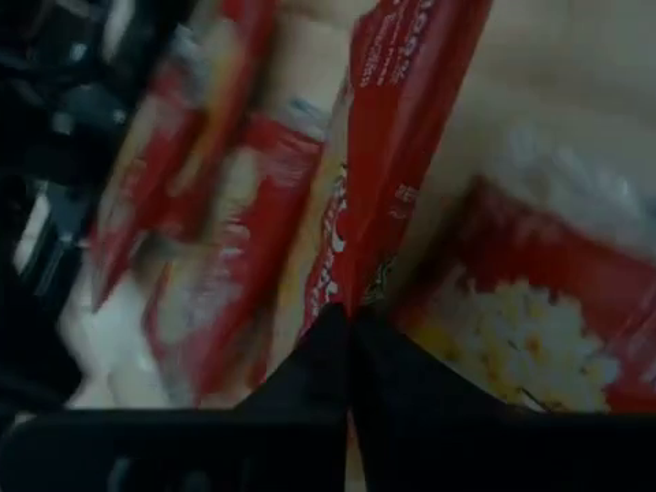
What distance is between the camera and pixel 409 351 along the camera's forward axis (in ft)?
0.259

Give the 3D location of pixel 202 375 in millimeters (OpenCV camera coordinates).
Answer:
(-63, 65, 221)

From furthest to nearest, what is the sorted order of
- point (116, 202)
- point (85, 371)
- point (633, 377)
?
point (116, 202), point (85, 371), point (633, 377)

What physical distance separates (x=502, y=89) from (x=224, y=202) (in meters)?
0.163

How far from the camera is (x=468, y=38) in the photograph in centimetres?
10.0

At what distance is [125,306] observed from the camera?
12.66 inches

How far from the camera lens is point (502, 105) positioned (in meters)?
0.162

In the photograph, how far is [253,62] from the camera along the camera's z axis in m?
0.263

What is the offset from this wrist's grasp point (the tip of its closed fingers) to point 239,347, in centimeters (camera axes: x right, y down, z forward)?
(-4.9, 2.9, 10.4)

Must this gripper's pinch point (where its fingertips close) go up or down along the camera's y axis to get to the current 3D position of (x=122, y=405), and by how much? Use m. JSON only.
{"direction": "down", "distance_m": 0.089}

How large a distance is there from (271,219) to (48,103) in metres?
0.265

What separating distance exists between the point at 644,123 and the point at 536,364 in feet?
0.254

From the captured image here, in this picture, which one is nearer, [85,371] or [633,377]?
[633,377]

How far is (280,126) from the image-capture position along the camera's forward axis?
0.224 metres

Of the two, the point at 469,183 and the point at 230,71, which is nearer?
the point at 469,183

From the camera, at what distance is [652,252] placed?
0.398ft

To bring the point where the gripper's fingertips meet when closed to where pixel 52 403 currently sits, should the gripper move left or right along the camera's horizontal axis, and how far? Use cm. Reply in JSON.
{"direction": "left", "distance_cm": 9.1}

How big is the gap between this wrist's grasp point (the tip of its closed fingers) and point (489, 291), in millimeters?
52

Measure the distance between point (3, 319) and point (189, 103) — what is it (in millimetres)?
194

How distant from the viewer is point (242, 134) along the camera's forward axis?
264 millimetres

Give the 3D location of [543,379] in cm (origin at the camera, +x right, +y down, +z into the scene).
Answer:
(5.9, 3.7, 12.3)

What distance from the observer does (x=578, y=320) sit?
0.121 m

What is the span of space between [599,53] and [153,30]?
0.329 metres

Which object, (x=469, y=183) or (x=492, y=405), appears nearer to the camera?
(x=492, y=405)

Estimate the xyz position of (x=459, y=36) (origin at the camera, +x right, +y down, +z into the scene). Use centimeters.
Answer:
(2.9, -4.6, 9.8)

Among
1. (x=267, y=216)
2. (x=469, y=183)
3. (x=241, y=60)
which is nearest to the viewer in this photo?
(x=469, y=183)

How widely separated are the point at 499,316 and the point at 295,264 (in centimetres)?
9.3
